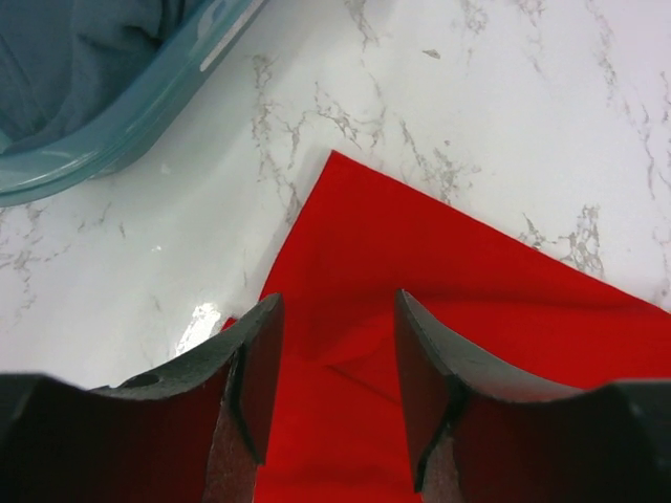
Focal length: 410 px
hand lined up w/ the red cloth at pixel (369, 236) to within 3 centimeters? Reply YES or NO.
NO
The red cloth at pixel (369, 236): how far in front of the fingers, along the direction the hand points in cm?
About 8.6 centimeters along the axis.
